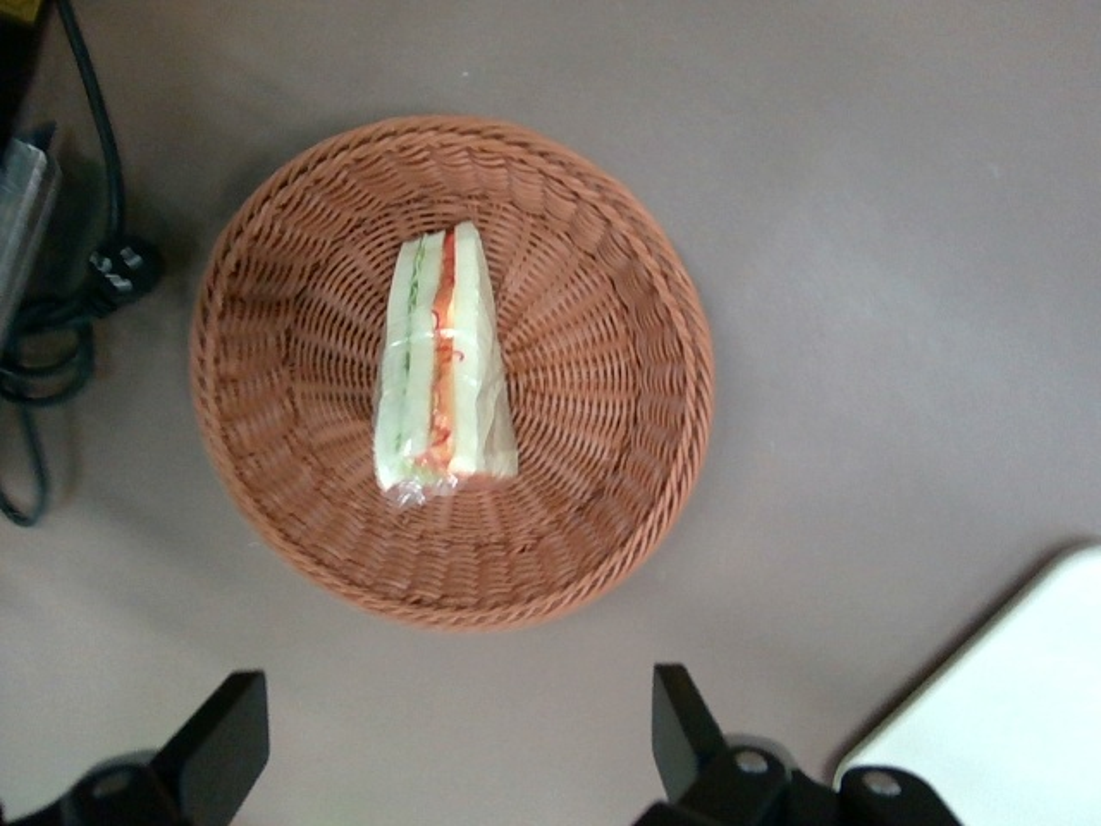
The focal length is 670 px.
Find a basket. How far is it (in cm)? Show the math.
Position in the image: (654, 369)
Opposite edges: (191, 372), (713, 372)
Size in pixels = 713 − 191 = 522 px
Real size ≈ 28.8 cm
Depth = focal length × real size / size in pixels = 670 × 28.8 / 522 = 37.0 cm
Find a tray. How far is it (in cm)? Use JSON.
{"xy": [1015, 706], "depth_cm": 45.8}
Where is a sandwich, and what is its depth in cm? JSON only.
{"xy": [442, 377], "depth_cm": 31.9}
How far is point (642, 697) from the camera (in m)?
0.481
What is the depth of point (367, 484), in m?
0.431
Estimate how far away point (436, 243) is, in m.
0.363
